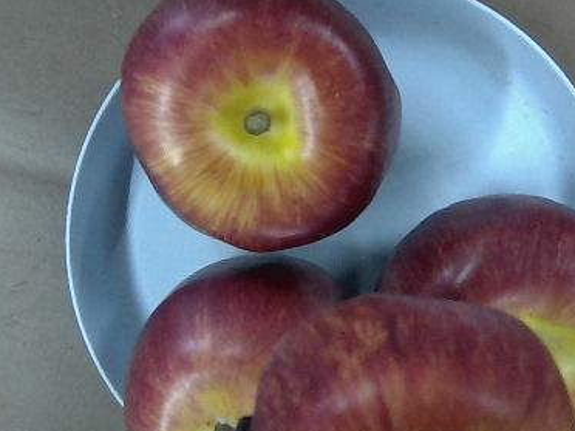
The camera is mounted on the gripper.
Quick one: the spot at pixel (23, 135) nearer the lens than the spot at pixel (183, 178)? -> No.
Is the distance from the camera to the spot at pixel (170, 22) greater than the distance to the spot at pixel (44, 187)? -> No.
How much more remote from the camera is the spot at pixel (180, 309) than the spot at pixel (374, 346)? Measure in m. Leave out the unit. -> 0.084
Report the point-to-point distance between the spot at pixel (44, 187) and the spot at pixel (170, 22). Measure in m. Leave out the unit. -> 0.108
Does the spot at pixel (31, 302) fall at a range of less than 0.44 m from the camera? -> Yes.
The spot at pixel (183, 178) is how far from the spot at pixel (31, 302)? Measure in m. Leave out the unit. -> 0.119
